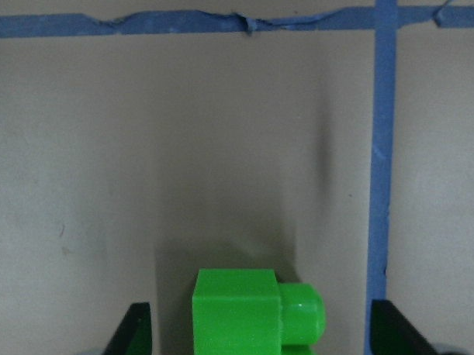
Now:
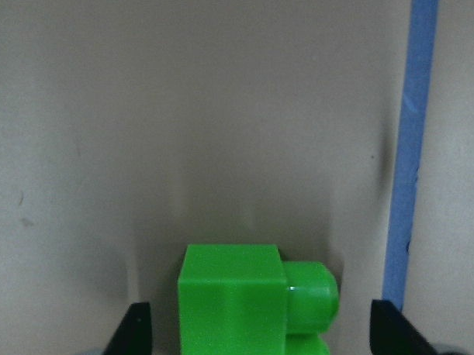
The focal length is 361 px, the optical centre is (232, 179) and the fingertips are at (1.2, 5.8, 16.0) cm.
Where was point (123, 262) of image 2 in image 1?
[145, 283]
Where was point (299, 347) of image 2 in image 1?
out of view
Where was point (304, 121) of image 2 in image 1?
[293, 166]
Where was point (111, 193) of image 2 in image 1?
[136, 226]
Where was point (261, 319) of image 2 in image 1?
[260, 331]
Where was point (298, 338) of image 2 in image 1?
[292, 350]
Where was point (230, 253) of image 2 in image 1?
[234, 276]
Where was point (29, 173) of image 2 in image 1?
[69, 210]
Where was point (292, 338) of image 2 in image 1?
[287, 349]
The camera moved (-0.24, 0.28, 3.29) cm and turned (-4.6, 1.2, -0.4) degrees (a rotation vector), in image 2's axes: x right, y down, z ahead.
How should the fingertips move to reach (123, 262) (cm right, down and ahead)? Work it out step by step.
Match in image 1: (145, 283)
Lens distortion: small
Corrected for the turn = (145, 283) rotated by (4.6, -1.2, 0.4) degrees = (138, 252)
Parallax in x = 138 - 123 = 15 px
Pixels from centre = 138 - 232 = -94 px
Depth = (focal length × move right - pixels from centre × move ahead) / parallax = (361 × (-0.24) - (-94) × 3.29) / 15 = (-86.64 - (-309.26)) / 15 = 222.62 / 15 = 14.8 cm
Right of the camera = (x - centre x) × depth / focal length = (123 - 232) × 14.8 / 361 = -4.5 cm
Down from the camera = (y - centre y) × depth / focal length = (262 - 179) × 14.8 / 361 = 3.4 cm
Offset = (right, down, depth) - fingertips = (-4.5, 3.4, 14.8) - (1.2, 5.8, 16.0) = (-5.7, -2.4, -1.2) cm
Between the fingers? no
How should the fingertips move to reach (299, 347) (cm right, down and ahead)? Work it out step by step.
Match in image 1: out of view, so can't triangulate
Depth by eye ≈ 14.2 cm
Right of the camera = (x - centre x) × depth / focal length = (299 - 232) × 14.2 / 361 = 2.6 cm
Down from the camera = (y - centre y) × depth / focal length = (347 - 179) × 14.2 / 361 = 6.6 cm
Offset = (right, down, depth) - fingertips = (2.6, 6.6, 14.2) - (1.2, 5.8, 16.0) = (1.4, 0.8, -1.8) cm
Between the fingers? yes
